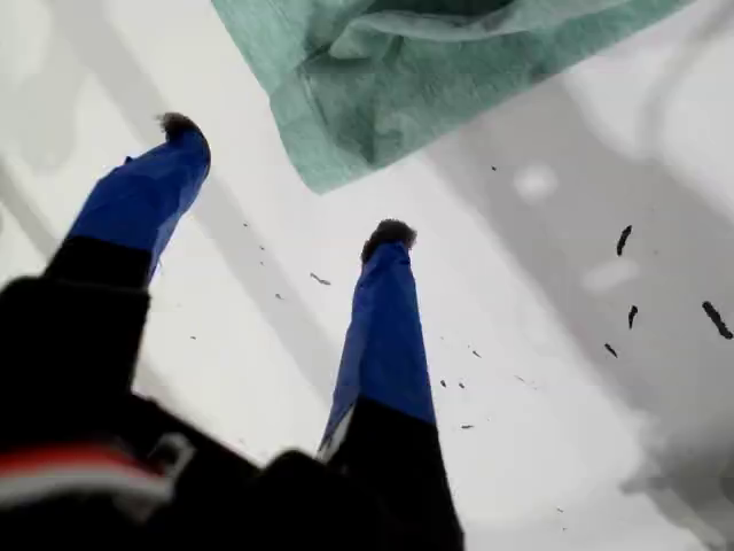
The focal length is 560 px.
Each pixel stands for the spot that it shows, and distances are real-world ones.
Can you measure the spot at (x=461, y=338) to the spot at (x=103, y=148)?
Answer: 0.201 m
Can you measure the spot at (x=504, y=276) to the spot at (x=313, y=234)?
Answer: 0.087 m
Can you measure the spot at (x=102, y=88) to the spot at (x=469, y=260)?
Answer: 0.188 m
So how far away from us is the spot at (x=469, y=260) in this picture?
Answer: 0.223 m
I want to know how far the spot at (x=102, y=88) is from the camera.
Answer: 0.265 m
